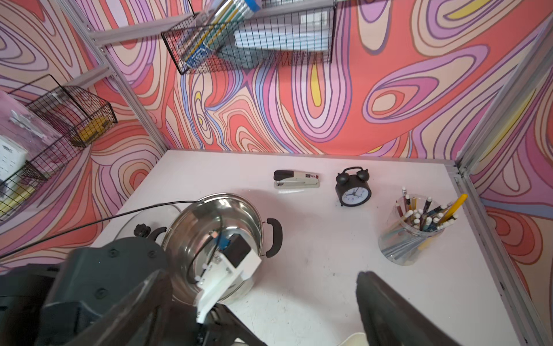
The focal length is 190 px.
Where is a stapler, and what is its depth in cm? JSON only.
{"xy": [289, 179], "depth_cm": 63.5}
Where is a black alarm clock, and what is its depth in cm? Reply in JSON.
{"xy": [354, 192], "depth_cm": 53.4}
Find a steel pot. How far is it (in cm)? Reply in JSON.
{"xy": [227, 213], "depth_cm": 56.6}
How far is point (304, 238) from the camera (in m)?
0.545
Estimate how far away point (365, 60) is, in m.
0.530
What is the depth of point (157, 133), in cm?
92.5
